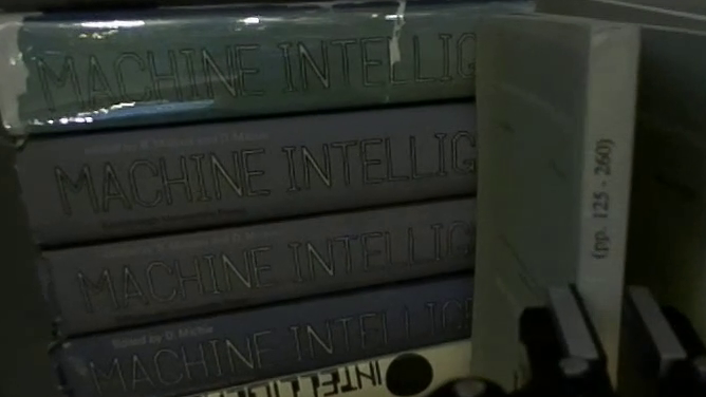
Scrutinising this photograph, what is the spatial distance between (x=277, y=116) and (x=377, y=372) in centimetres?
13.1

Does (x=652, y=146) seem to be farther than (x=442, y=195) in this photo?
No

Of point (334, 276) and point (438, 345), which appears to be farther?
point (438, 345)

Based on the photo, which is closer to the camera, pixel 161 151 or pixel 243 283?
pixel 161 151

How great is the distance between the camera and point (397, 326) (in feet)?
1.12

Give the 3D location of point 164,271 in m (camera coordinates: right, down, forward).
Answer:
(-0.077, 0.031, 0.314)

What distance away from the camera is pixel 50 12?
0.28m

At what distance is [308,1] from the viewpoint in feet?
0.96

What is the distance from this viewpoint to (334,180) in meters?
0.31

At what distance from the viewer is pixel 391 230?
0.32 m

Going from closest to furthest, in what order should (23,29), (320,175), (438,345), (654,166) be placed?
1. (654,166)
2. (23,29)
3. (320,175)
4. (438,345)

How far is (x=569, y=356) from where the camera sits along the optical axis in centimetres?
12.5

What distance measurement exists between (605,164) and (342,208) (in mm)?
181

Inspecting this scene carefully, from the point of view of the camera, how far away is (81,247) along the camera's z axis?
0.31m

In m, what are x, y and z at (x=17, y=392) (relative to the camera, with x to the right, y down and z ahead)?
(-0.210, 0.125, 0.491)

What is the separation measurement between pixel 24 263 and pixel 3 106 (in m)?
0.21

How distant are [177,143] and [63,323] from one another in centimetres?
9.1

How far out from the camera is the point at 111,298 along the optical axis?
31.4 centimetres

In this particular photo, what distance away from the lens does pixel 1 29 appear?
0.909 feet

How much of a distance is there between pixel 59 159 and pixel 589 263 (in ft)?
0.70

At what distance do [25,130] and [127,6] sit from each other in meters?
0.06

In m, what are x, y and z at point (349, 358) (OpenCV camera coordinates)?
(-0.001, 0.076, 0.342)

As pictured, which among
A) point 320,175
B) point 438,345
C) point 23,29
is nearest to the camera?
point 23,29
